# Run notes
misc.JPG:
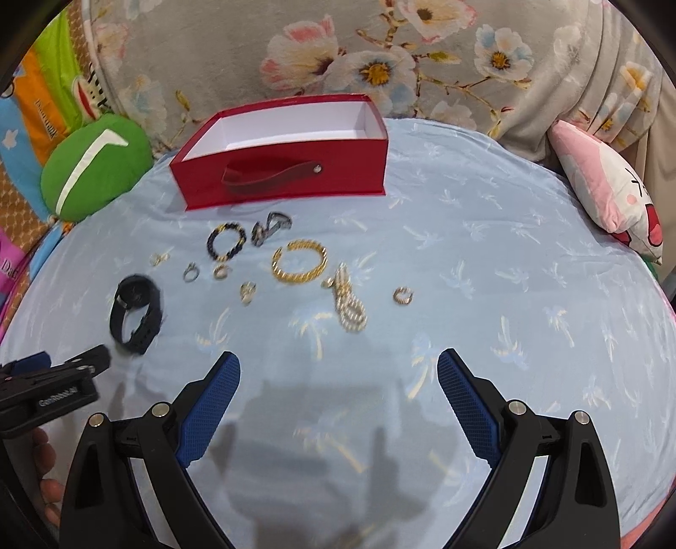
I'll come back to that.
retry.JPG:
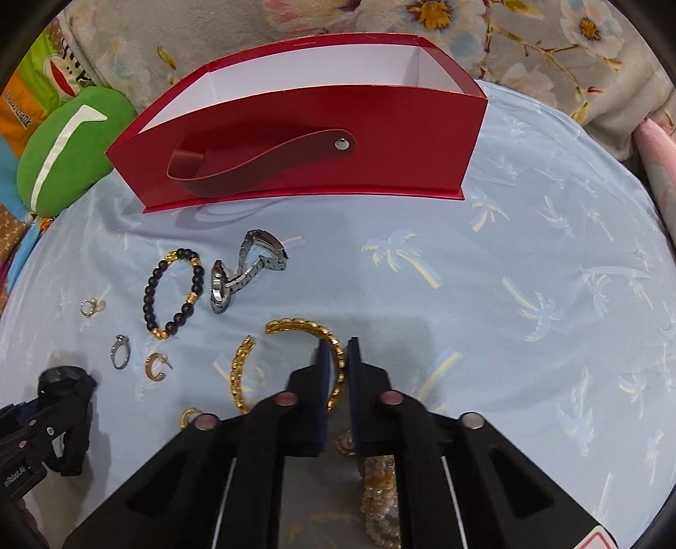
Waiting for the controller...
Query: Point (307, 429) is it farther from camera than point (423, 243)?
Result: no
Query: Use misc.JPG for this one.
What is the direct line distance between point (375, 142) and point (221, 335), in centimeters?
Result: 28.9 cm
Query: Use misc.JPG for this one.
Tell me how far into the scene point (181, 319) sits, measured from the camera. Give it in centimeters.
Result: 22.6 cm
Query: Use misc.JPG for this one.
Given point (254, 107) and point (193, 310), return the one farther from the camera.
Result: point (254, 107)
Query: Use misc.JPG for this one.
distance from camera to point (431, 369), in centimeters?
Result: 19.1 cm
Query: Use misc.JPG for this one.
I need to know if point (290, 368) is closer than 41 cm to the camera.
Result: yes
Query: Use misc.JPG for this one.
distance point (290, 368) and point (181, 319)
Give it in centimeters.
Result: 12.7 cm
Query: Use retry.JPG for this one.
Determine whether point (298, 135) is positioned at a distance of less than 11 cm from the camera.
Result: no
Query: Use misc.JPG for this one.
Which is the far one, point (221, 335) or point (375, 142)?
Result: point (375, 142)
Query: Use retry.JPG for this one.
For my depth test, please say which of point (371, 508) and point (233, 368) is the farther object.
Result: point (233, 368)
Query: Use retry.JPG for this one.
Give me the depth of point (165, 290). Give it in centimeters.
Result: 15.8 cm
